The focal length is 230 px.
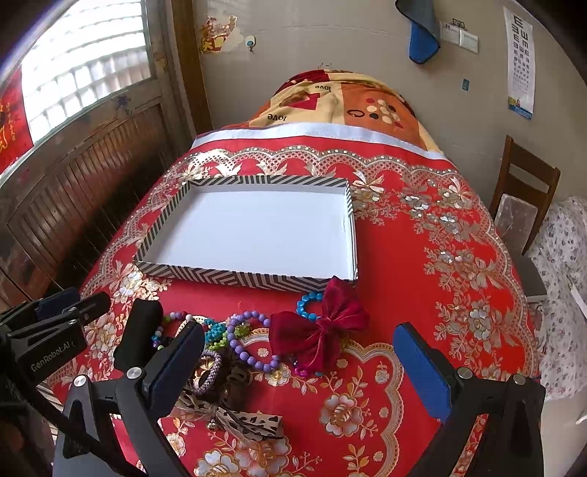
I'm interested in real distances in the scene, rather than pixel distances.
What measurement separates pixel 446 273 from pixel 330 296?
202 millimetres

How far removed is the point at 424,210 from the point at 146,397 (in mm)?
473

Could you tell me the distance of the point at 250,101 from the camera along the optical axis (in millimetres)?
715

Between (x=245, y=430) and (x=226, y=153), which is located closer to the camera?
(x=245, y=430)

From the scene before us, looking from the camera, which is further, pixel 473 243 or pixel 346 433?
pixel 473 243

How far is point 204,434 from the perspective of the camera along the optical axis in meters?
0.17

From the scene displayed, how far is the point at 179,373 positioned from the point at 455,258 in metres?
0.39

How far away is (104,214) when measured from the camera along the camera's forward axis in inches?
17.55

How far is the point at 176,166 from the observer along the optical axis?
52.7 cm

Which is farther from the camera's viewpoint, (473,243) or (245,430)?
(473,243)

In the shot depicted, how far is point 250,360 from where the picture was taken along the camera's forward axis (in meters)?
0.21

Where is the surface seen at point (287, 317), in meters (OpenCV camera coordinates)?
(-0.009, 0.060, 0.230)

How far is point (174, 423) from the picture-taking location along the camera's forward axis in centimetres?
17.8

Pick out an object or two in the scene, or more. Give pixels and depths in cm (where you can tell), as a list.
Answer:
- purple bead bracelet (249,347)
- wooden chair (524,198)
- dark red bow (319,332): 22.2 cm
- folded patterned blanket (338,98): 55.6 cm
- red floral cloth (440,257): 31.2 cm
- leopard-print bow (239,418): 17.2 cm

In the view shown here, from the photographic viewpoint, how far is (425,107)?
0.58m

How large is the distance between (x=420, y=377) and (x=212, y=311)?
0.831 ft

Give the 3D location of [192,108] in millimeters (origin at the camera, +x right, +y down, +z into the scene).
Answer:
(-401, -591, 667)

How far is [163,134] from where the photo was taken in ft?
1.97
